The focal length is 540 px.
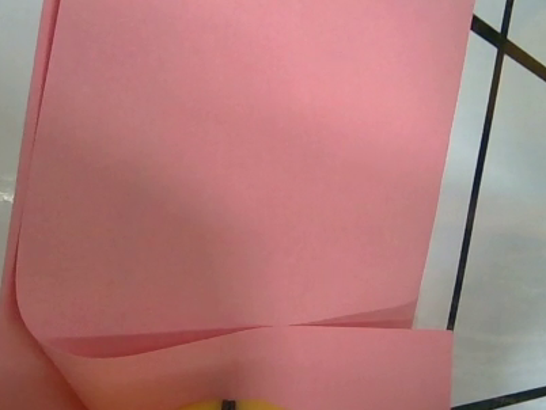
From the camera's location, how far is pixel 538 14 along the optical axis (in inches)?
6.24

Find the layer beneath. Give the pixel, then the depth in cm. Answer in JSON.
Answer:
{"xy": [237, 171], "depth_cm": 9.0}

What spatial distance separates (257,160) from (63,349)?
0.044 meters

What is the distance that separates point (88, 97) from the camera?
0.070 metres

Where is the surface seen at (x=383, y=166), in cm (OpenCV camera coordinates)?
(2.3, -0.8, 11.7)

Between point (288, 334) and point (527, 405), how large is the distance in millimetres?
128

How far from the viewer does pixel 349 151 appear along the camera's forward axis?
0.109 m

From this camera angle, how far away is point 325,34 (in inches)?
3.95

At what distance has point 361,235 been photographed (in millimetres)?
115

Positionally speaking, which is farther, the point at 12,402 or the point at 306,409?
the point at 306,409

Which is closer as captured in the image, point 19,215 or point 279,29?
point 19,215

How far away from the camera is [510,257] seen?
16.5 centimetres

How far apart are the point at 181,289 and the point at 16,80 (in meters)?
0.039

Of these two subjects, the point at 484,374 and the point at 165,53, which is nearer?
the point at 165,53

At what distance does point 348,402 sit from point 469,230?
0.191 feet

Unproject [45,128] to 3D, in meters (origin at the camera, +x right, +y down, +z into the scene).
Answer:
(-0.029, -0.010, 0.066)

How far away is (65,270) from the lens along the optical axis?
0.070m

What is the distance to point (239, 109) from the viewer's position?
0.290ft
